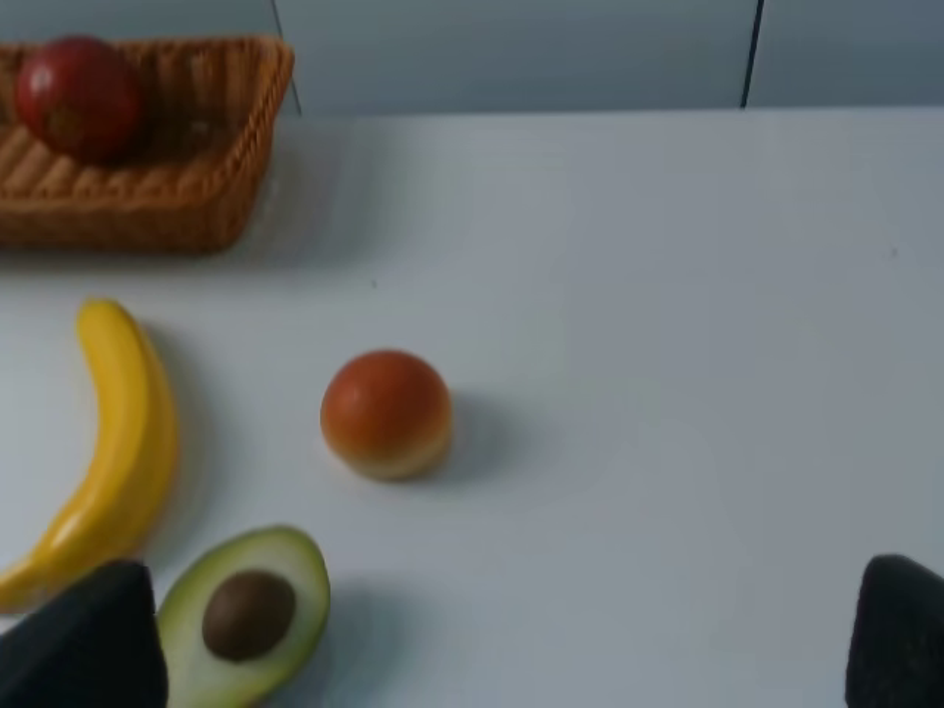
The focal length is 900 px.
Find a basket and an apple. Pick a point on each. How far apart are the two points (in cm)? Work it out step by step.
Basket: pixel (182, 191), depth ≈ 52.3 cm
Apple: pixel (80, 95), depth ≈ 58.8 cm
Gap in the image plane ≈ 11.3 cm
Depth gap = 58.8 − 52.3 = 6.5 cm
Straight-line distance = √(gap in the image plane² + depth gap²) = √(11.3² + 6.5²) = 13.0 cm
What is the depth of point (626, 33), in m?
0.695
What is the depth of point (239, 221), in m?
0.561
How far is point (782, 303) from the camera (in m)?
0.516
